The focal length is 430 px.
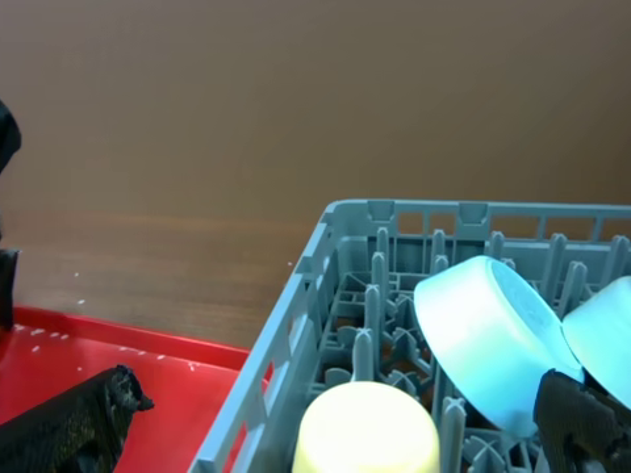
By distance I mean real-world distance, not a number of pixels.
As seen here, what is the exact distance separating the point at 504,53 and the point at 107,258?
58.3 centimetres

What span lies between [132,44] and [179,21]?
85mm

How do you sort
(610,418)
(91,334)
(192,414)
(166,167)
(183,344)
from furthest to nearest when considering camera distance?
(166,167), (91,334), (183,344), (192,414), (610,418)

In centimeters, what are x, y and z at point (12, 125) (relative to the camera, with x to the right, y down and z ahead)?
(-26.7, -9.8, 38.5)

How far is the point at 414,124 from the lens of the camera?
565 mm

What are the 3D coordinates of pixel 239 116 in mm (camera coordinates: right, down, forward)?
(-109, -175, 624)

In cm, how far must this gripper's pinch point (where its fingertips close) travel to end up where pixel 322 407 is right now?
9.8

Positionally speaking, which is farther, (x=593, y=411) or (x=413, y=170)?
(x=413, y=170)

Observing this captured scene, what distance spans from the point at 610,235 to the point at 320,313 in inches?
12.06

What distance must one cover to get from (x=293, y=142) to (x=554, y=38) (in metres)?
0.352

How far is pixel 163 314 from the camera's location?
46.6 cm

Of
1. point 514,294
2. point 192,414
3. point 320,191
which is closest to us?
point 514,294

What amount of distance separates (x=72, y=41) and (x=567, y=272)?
2.391ft

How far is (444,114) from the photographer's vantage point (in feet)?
1.805

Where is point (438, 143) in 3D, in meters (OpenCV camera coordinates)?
(0.166, -0.125, 0.567)

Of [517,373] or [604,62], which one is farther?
[604,62]

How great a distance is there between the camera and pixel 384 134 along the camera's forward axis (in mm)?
581

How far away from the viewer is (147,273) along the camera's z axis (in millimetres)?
553

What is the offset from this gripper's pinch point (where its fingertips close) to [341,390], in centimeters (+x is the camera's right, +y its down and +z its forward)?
(0.8, 3.6, 9.9)

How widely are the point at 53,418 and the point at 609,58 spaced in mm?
607

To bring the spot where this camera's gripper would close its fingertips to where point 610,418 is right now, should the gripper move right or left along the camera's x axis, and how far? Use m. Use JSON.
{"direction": "right", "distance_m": 0.046}

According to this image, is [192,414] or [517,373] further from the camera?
[192,414]

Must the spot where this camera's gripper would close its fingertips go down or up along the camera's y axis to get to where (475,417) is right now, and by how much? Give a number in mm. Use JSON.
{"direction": "down", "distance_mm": 81}

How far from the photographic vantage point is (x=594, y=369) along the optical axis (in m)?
0.248

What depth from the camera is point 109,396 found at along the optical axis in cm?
8.7

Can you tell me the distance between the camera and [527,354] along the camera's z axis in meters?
0.229

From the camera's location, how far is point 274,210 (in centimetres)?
67.3
